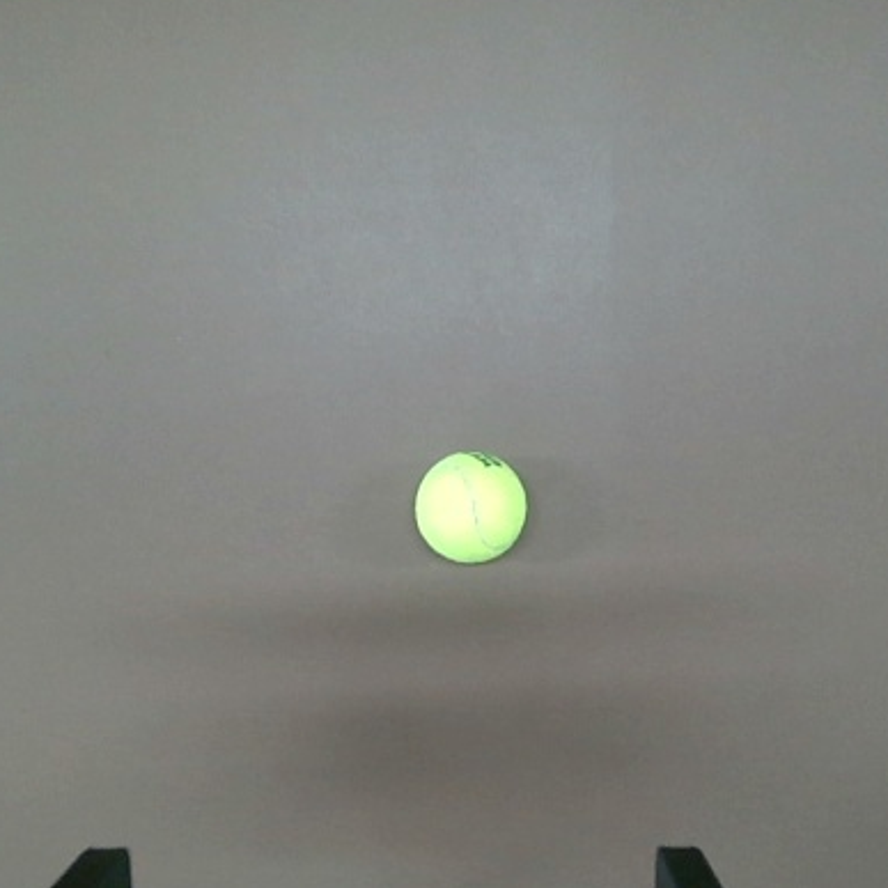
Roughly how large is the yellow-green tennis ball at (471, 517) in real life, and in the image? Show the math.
Actual size ≈ 6.5 cm
Endpoints: (471, 453), (471, 563)
Size in the image = 563 - 453 = 110 px
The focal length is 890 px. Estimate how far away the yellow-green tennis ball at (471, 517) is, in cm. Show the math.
Depth = focal length · actual size / size in the image = 890 · 6.5 / 110 = 52.6 cm
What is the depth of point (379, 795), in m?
0.596
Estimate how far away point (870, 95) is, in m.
0.521
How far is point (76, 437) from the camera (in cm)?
56.6
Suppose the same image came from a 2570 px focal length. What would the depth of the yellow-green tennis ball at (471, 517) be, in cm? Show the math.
Depth = focal length · actual size / size in the image = 2570 · 6.5 / 110 = 151.9 cm
